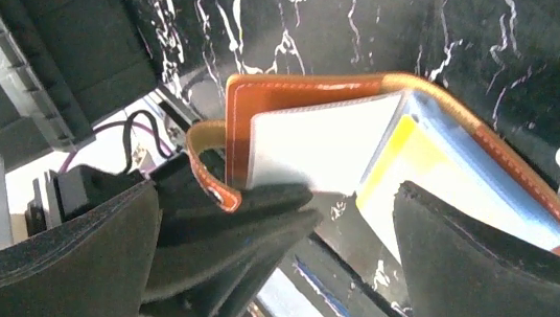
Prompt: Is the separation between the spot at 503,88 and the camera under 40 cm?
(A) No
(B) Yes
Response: B

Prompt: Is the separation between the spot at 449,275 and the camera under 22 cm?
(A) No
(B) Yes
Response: B

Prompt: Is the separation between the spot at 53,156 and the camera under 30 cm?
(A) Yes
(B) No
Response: B

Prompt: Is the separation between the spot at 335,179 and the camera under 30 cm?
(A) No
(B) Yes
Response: B

